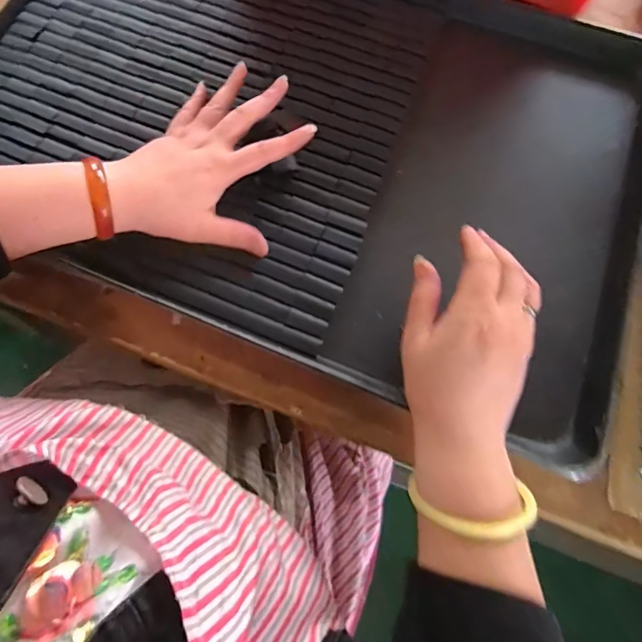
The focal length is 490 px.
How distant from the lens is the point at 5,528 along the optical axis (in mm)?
198

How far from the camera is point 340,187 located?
40.9cm

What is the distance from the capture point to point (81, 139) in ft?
1.289

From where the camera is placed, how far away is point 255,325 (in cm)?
37.3

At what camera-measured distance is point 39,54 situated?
0.408m

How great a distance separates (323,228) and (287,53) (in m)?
0.185

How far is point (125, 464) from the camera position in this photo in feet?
0.816

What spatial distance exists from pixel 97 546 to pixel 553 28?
1.860 feet

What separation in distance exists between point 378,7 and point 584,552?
954mm

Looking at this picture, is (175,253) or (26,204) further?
(175,253)

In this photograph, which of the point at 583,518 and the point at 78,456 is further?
the point at 583,518

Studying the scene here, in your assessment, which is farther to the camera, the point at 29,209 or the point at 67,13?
the point at 67,13

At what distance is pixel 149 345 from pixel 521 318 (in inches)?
10.62

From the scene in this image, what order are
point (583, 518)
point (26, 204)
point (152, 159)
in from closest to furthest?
point (26, 204), point (152, 159), point (583, 518)

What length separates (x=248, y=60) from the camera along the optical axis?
16.98 inches

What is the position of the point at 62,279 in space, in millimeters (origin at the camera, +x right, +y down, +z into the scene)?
(-221, -36, 388)

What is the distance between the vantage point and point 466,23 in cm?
48.2

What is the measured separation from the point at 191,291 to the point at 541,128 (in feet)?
1.171

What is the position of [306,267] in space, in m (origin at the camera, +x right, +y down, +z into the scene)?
(-0.015, -0.044, 0.388)

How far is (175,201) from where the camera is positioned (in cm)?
34.9

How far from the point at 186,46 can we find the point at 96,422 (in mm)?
354

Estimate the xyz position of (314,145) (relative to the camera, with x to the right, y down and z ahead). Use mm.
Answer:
(-8, -152, 412)

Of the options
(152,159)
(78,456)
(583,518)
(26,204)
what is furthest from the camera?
(583,518)
